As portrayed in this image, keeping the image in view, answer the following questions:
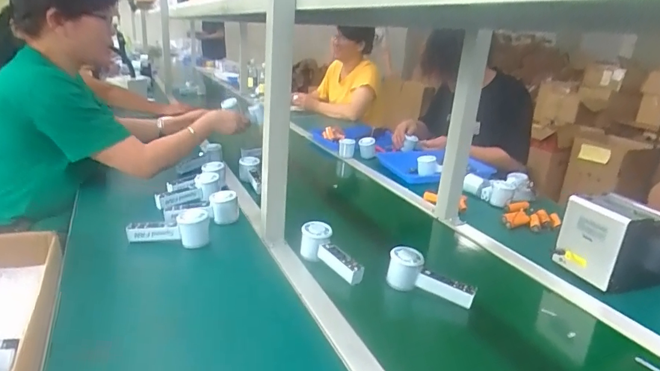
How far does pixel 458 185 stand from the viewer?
1.027m

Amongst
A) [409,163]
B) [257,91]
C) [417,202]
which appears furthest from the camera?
[257,91]

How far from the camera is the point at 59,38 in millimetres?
1053

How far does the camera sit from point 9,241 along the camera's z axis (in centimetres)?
74.7

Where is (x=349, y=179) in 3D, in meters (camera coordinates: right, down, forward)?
(0.069, -0.021, 1.562)

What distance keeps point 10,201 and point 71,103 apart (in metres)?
0.297

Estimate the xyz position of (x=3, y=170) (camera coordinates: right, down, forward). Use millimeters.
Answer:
(-747, -34, 1002)

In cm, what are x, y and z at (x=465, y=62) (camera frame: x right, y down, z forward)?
(29.2, -26.6, 94.0)

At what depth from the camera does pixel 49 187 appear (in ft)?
3.332

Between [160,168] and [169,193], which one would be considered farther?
[160,168]

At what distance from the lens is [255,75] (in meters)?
2.575

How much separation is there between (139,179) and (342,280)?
1.906 feet

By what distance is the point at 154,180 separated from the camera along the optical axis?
1100 mm

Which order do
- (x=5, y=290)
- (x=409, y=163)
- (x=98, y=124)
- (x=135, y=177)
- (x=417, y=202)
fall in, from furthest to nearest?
(x=409, y=163) → (x=417, y=202) → (x=135, y=177) → (x=98, y=124) → (x=5, y=290)

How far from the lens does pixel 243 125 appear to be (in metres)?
1.217

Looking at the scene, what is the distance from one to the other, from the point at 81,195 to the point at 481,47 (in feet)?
3.145

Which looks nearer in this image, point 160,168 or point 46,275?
point 46,275

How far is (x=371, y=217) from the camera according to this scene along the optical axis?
1.617 metres

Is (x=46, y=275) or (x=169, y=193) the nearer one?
(x=46, y=275)

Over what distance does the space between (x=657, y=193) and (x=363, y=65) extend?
1.388 metres

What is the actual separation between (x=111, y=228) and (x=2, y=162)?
0.276 m

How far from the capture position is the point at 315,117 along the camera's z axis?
2230mm

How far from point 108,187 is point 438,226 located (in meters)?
0.795
